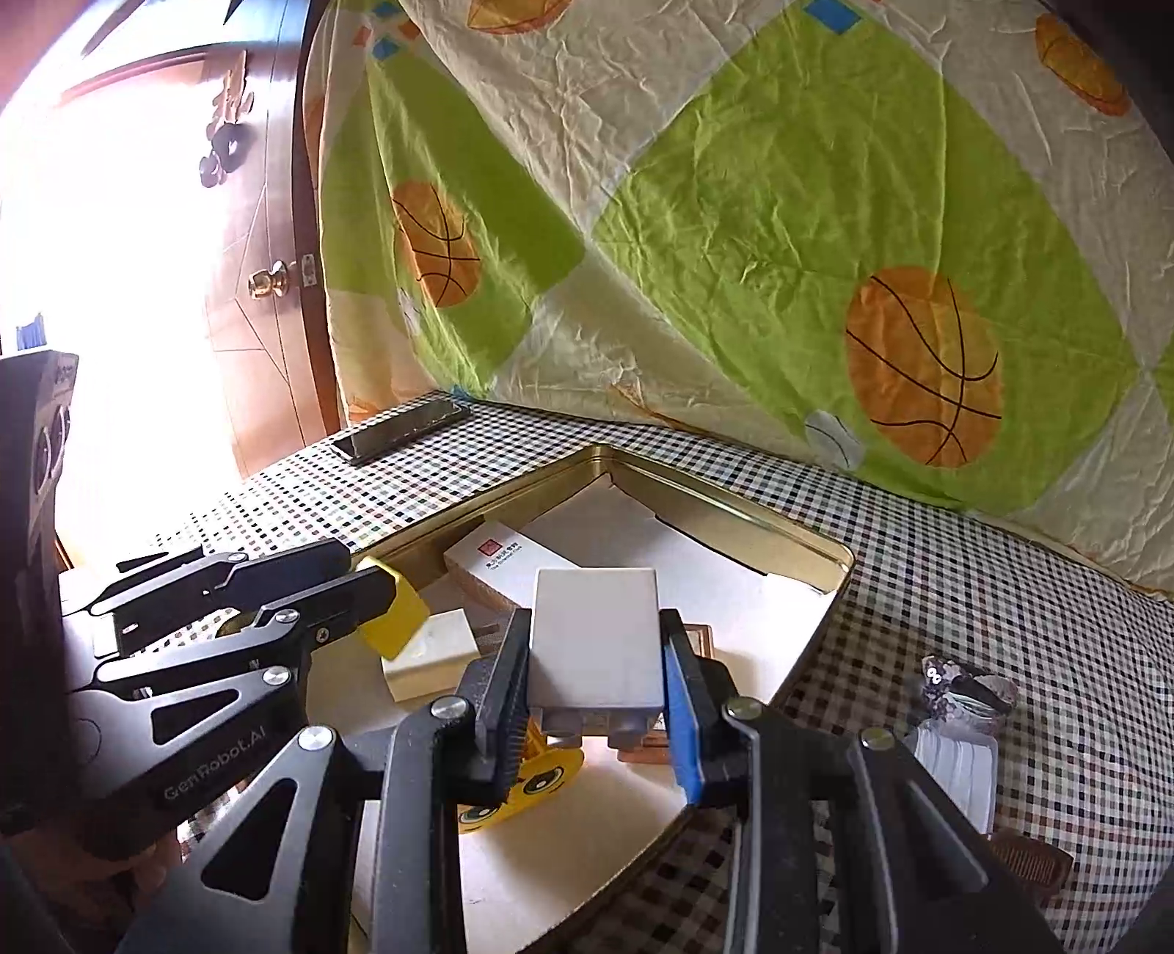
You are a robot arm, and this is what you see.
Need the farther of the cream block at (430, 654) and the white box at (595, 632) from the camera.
the cream block

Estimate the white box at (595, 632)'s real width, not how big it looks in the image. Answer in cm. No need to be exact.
3 cm

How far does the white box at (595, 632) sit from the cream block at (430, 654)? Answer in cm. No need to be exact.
12 cm

